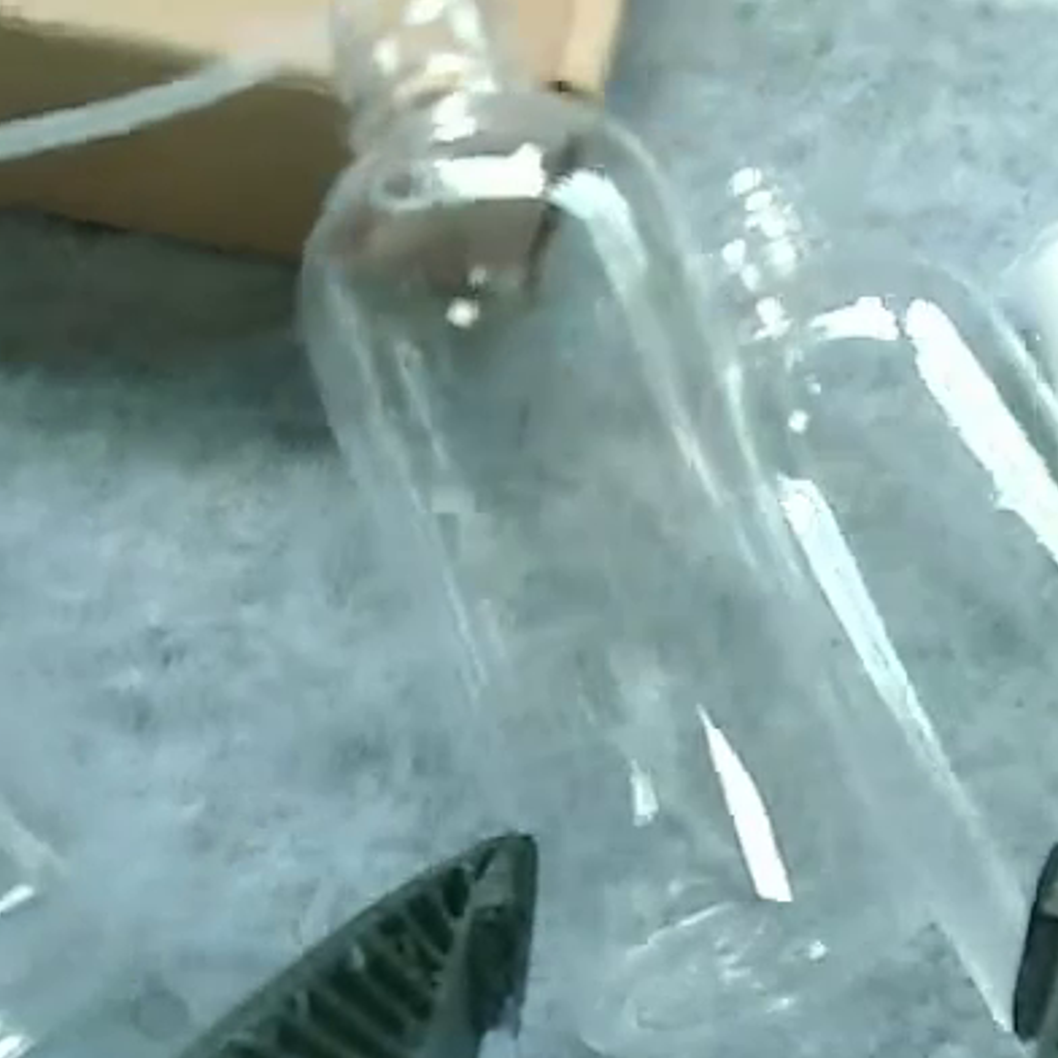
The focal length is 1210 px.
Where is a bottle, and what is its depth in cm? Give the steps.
Position in the image: (703, 684)
Edges: (411, 575), (746, 425)
Span in the image = √((746 - 411)² + (575 - 425)²) = 367 px
Actual span ≈ 5.2 cm
Depth = focal length · actual span / span in the image = 1210 · 5.2 / 367 = 17.1 cm
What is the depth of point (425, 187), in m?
0.130
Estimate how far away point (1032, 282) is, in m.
0.178
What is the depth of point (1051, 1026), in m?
0.099
